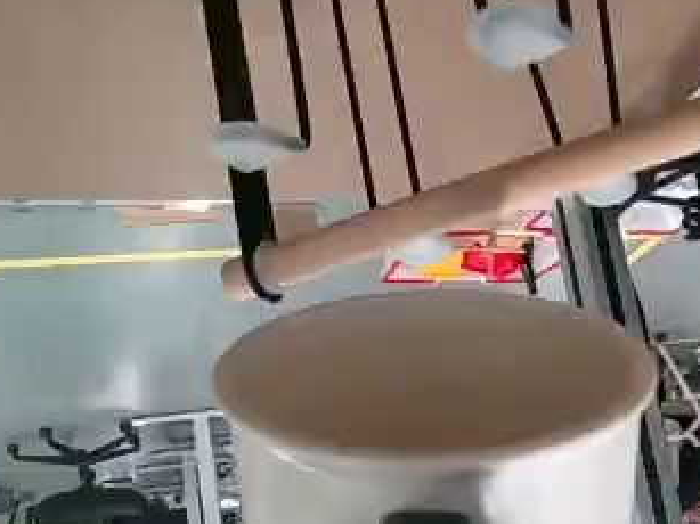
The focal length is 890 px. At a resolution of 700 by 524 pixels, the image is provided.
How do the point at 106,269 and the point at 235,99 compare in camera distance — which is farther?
the point at 106,269

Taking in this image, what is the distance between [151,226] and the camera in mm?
2604

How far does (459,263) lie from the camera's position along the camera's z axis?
2315 millimetres

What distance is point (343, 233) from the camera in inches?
10.58

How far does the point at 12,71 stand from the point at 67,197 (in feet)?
0.46

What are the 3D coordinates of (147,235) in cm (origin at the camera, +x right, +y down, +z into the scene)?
(-57.1, -6.6, 268.7)

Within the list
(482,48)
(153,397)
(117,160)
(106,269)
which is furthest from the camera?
(153,397)

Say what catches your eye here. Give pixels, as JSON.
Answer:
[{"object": "cup", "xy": [436, 429]}]

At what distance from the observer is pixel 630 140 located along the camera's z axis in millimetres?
231

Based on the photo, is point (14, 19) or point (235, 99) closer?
point (235, 99)

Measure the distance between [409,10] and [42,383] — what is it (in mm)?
3675

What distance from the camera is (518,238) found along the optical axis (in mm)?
2244

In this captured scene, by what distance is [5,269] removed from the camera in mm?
2749

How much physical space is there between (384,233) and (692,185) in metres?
0.43

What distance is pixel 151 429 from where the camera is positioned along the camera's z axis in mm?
4684

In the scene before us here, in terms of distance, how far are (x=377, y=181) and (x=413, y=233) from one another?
376mm

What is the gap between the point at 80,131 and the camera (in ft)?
1.75

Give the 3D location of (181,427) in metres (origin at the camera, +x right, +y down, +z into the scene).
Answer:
(-0.872, 0.874, 4.730)
